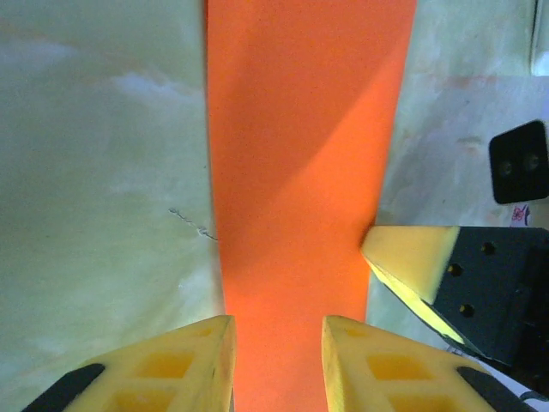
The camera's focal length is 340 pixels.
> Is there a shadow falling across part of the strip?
Yes, there is.
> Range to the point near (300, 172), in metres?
0.121 m
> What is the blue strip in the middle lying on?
The strip is orange, not blue; it lies on a pale, marked surface.
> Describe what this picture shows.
A bright orange strip lies on a pale, marked surface, with yellow gripper fingers at the bottom and another yellow-tipped black device touching the strip from the right.
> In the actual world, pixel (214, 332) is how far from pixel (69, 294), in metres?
0.033 m
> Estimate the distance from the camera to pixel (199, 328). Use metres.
0.081 m
